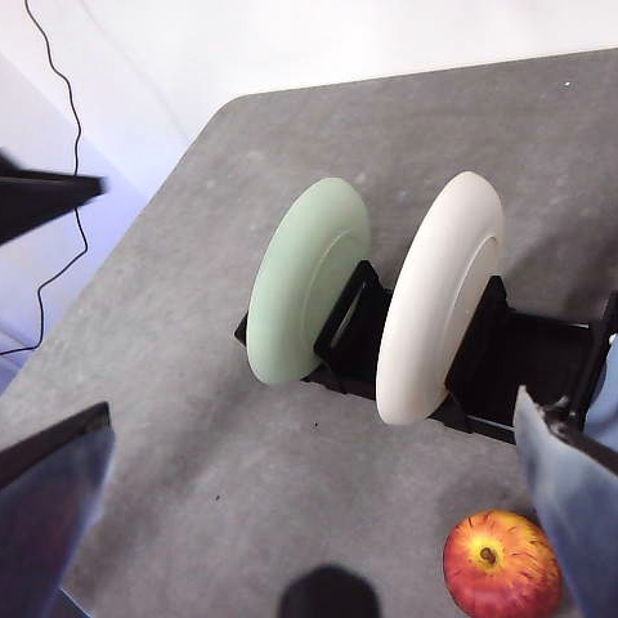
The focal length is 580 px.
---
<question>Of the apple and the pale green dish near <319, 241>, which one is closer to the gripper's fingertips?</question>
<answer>apple</answer>
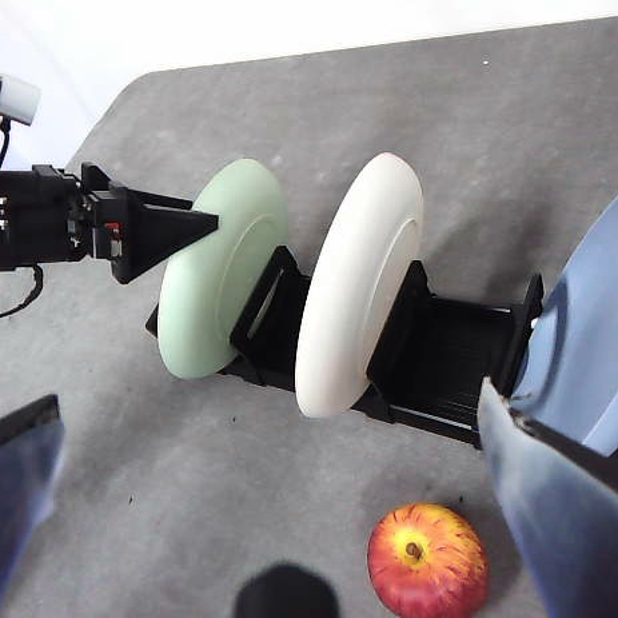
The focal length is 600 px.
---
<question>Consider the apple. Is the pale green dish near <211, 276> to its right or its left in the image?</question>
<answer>left</answer>
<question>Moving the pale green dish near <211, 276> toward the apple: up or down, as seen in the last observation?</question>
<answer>down</answer>
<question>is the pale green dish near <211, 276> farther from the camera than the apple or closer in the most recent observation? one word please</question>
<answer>farther</answer>
